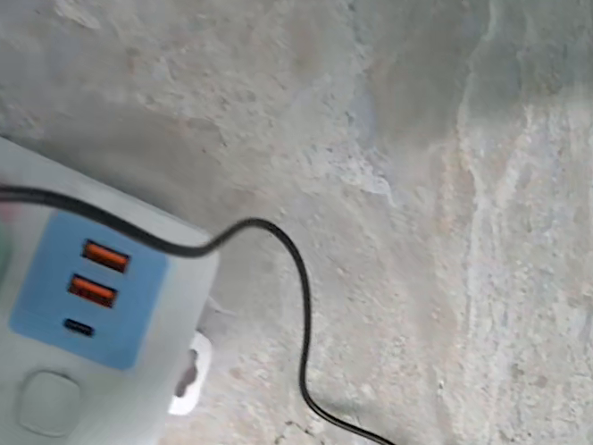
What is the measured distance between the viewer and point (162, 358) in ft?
0.56

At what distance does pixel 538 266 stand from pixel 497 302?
1.01 inches

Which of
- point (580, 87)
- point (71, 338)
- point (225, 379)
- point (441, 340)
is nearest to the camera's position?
point (71, 338)

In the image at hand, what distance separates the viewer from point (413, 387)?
0.739 ft

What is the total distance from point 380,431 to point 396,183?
9.0 cm

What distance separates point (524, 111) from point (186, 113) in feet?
0.48

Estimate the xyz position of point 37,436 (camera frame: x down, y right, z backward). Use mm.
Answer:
(55, -70, -156)

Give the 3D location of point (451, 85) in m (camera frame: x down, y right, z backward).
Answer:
(-0.051, 0.064, -0.257)

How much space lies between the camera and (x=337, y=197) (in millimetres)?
231

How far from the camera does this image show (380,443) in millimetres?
214

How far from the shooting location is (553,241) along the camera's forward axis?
0.849ft

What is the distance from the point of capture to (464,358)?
0.770 feet

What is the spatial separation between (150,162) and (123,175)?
0.01 metres

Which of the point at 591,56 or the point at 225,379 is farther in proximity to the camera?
the point at 591,56

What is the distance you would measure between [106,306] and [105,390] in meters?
0.02

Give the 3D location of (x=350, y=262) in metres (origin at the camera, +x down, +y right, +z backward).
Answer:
(0.016, 0.020, -0.227)

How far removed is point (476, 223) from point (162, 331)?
5.46 inches

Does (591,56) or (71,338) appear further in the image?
(591,56)

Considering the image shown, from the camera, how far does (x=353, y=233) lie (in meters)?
0.23

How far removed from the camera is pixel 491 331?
0.24 m

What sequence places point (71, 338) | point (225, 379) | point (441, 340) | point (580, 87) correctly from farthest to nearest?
1. point (580, 87)
2. point (441, 340)
3. point (225, 379)
4. point (71, 338)

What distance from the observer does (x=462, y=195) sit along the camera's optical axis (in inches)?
9.79

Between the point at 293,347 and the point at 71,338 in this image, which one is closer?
the point at 71,338
